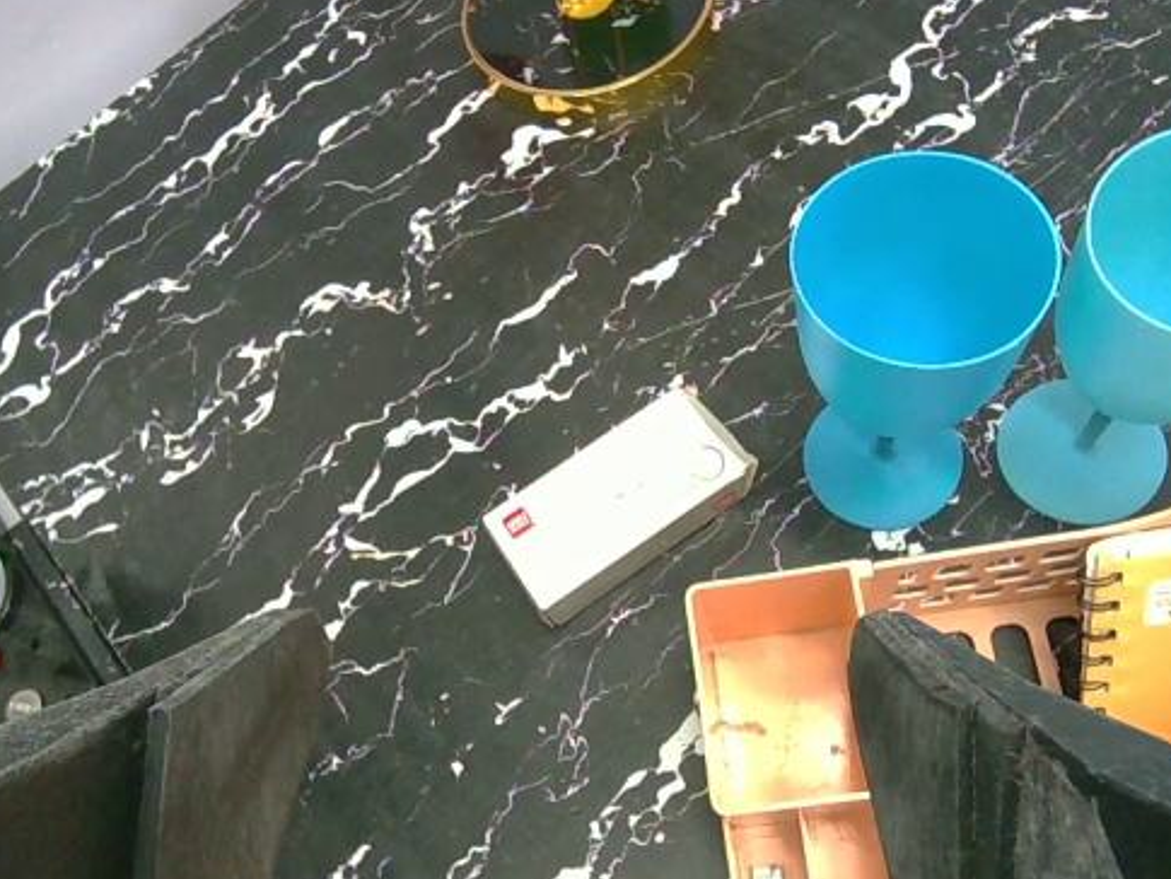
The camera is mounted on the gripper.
longest extent of the small white box at pixel x=667, y=469: 11.4cm
the small white box at pixel x=667, y=469 camera distance: 43.3cm
object width the small white box at pixel x=667, y=469: 6.0cm
